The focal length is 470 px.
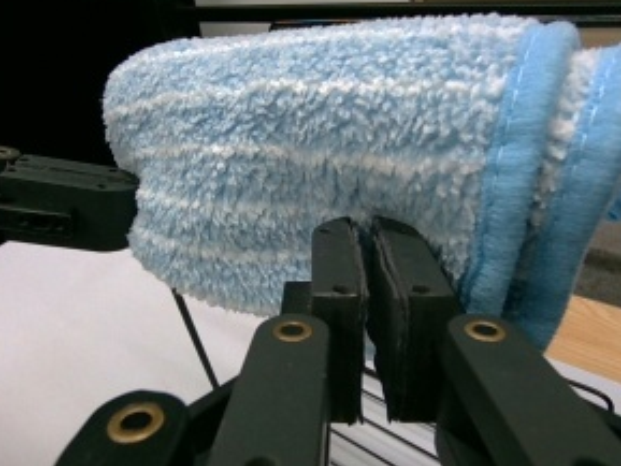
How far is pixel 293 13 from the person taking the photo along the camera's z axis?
3.899 feet

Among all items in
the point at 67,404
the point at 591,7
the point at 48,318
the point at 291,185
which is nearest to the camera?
the point at 291,185

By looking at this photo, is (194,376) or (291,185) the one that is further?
(194,376)

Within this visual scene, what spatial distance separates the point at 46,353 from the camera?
443 millimetres

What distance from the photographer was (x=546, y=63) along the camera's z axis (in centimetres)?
9.9

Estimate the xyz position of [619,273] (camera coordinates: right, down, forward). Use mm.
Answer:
(835, 110, 1234)

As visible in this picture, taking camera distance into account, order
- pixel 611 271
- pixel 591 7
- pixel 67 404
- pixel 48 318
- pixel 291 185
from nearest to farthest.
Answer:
1. pixel 291 185
2. pixel 67 404
3. pixel 48 318
4. pixel 591 7
5. pixel 611 271

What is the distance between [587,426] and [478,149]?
6.7 centimetres

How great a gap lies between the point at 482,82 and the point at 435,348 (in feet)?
0.202

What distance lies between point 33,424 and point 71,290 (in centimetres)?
16.7

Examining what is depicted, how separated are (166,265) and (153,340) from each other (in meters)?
0.317

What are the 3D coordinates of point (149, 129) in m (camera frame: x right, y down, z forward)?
(-0.051, -0.033, 0.149)

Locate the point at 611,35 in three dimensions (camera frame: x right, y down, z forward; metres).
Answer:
(0.712, -0.468, 1.071)

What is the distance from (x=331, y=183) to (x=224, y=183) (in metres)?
0.041

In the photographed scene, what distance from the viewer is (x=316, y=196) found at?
0.124 meters

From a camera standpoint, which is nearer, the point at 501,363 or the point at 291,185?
the point at 501,363

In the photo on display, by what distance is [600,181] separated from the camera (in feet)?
0.319

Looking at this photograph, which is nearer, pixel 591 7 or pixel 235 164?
pixel 235 164

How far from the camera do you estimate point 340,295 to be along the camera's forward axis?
77 mm

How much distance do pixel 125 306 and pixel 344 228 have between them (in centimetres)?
43.4

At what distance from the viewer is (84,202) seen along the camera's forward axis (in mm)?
146

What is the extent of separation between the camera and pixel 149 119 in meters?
0.150

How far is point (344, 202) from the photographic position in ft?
0.361
